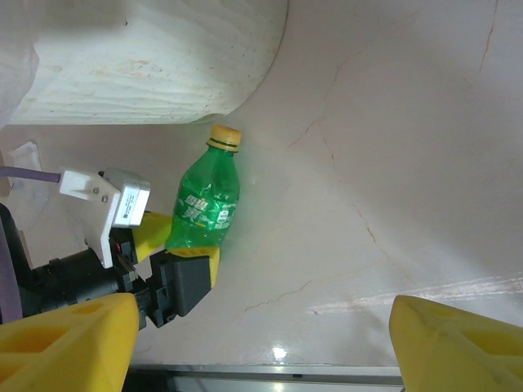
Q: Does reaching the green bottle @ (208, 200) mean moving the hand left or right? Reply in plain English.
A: To reach the green bottle @ (208, 200), the hand has to go left.
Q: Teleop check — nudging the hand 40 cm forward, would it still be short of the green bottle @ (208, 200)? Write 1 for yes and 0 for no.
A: 0
